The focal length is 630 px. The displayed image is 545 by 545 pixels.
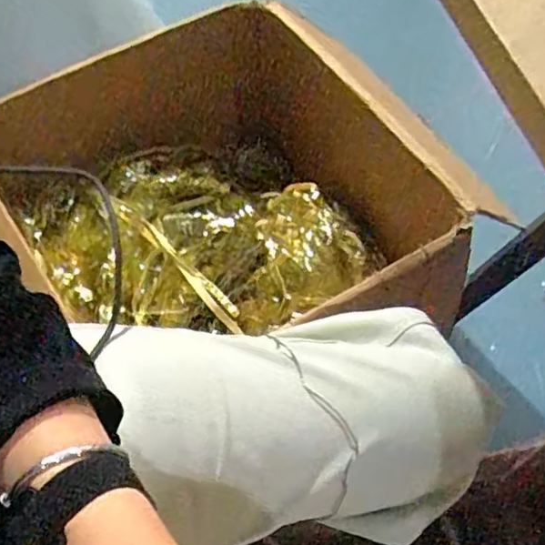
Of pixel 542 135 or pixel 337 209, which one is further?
pixel 337 209

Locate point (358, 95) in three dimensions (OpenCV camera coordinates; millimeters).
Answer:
(108, -208, 839)

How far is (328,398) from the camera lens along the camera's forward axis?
0.456 meters

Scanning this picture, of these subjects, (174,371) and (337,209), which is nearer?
(174,371)

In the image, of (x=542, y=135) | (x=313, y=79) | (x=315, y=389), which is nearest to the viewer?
(x=542, y=135)

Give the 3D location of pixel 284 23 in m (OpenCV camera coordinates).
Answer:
(0.016, -0.305, 0.886)

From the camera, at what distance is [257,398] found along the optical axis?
1.489 ft

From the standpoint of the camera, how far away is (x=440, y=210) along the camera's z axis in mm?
783

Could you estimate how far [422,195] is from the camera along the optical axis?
80.5 centimetres

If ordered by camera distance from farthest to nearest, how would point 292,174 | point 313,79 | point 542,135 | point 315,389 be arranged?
1. point 292,174
2. point 313,79
3. point 315,389
4. point 542,135

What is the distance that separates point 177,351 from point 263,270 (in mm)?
399

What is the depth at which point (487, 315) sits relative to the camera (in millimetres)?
1279

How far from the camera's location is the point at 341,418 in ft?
1.476

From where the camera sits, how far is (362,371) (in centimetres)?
47.4

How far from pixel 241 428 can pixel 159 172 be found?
23.26 inches

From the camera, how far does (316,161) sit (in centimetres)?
94.1

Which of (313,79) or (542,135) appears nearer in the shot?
(542,135)

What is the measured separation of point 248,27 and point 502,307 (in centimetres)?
71.5

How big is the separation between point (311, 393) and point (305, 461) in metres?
0.051

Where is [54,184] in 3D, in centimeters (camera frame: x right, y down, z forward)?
(-29.9, -11.1, 91.4)

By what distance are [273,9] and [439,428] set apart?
2.092 feet

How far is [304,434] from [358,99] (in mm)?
518

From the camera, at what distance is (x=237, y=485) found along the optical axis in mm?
437
